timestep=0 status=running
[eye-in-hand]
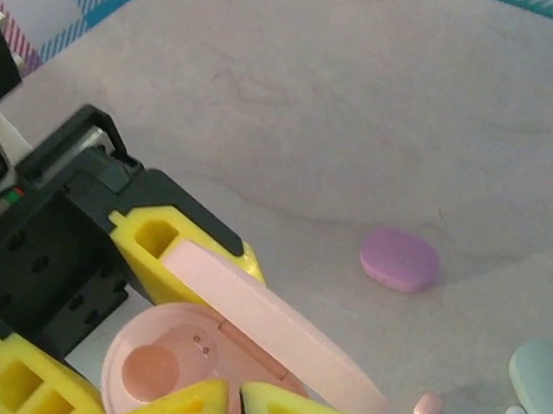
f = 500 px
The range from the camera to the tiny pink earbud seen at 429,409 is 33.8 cm.
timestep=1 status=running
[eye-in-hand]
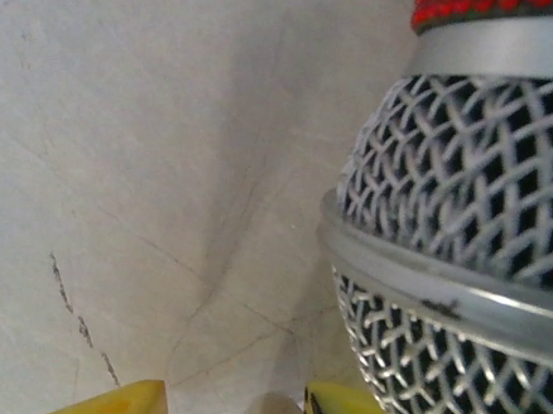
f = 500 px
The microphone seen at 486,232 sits 4.8 cm from the camera.
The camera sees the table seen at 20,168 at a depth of 8.8 cm.
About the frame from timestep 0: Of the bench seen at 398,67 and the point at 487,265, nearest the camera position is the point at 487,265.
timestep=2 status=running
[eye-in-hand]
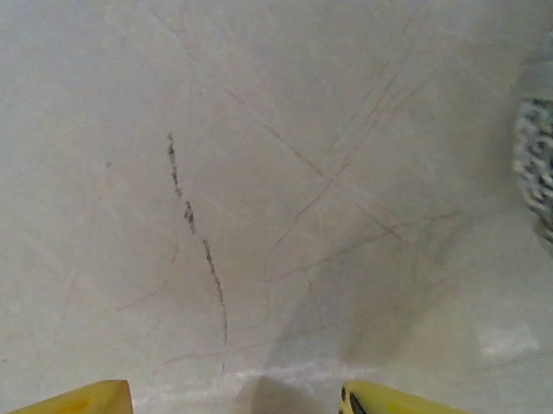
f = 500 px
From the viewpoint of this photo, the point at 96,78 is 9.4 cm away.
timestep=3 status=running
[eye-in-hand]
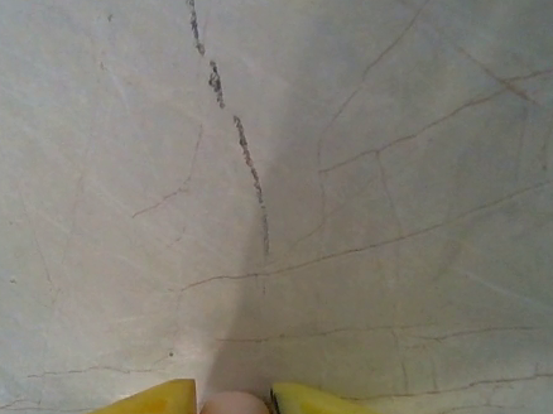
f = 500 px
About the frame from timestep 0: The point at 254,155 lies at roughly 49.3 cm from the camera.
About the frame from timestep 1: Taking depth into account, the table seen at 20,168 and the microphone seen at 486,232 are 7.9 cm apart.
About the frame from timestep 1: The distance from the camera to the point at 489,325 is 4.6 cm.
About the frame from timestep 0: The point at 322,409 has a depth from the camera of 7.7 cm.
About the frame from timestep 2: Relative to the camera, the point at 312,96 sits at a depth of 9.1 cm.
